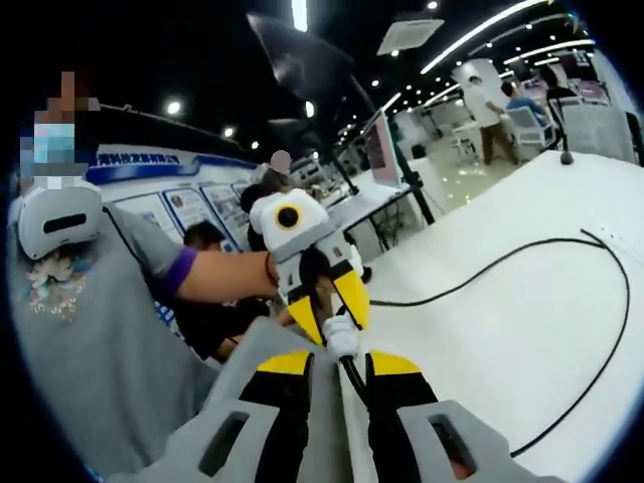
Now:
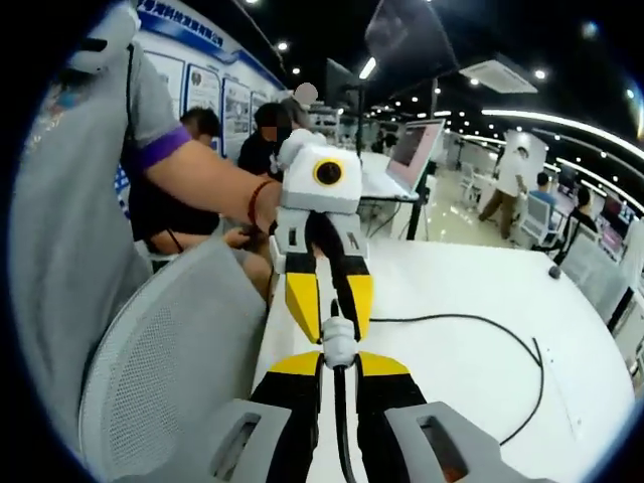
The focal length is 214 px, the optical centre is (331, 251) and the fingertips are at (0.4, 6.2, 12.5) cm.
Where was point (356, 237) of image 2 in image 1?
[340, 248]
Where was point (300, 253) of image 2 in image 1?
[296, 287]
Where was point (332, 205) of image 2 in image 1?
[311, 237]
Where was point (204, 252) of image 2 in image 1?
[254, 333]
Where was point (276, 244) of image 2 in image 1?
[281, 292]
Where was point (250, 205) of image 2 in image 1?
[268, 276]
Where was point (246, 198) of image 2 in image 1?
[261, 272]
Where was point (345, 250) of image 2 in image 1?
[331, 263]
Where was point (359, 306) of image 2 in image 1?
[348, 299]
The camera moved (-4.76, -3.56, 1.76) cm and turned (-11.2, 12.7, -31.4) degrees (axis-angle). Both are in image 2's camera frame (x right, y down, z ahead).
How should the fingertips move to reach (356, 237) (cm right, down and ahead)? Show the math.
Same point in image 1: (340, 248)
Lens distortion: small
Without the rotation = (340, 248) rotated by (11.2, -12.7, 31.4) degrees = (306, 199)
Parallax in x = 306 - 356 = -50 px
Pixels from centre = 306 - 331 = -25 px
Depth = (focal length · move right - pixels from centre · move ahead) / parallax = (214 · (-4.76) - (-25) · 1.76) / (-50) = (-1018.64 - (-44)) / (-50) = -974.64 / (-50) = 19.5 cm
Right of the camera = (x - centre x) · depth / focal length = (356 - 331) · 19.5 / 214 = 2.3 cm
Down from the camera = (y - centre y) · depth / focal length = (237 - 251) · 19.5 / 214 = -1.3 cm
Offset = (right, down, depth) - fingertips = (2.3, -1.3, 19.5) - (0.4, 6.2, 12.5) = (1.9, -7.5, 7.0) cm
If I closed now, would that point be between the fingertips? no
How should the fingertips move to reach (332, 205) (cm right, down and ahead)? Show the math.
Same point in image 1: (311, 237)
Lens distortion: small
Without the rotation = (311, 237) rotated by (11.2, -12.7, 31.4) degrees = (285, 172)
Parallax in x = 285 - 332 = -47 px
Pixels from centre = 285 - 331 = -46 px
Depth = (focal length · move right - pixels from centre · move ahead) / parallax = (214 · (-4.76) - (-46) · 1.76) / (-47) = (-1018.64 - (-80.96)) / (-47) = -937.68 / (-47) = 20.0 cm
Right of the camera = (x - centre x) · depth / focal length = (332 - 331) · 20.0 / 214 = 0.1 cm
Down from the camera = (y - centre y) · depth / focal length = (205 - 251) · 20.0 / 214 = -4.3 cm
Offset = (right, down, depth) - fingertips = (0.1, -4.3, 20.0) - (0.4, 6.2, 12.5) = (-0.3, -10.5, 7.5) cm
If I closed now, would that point be between the fingertips? no
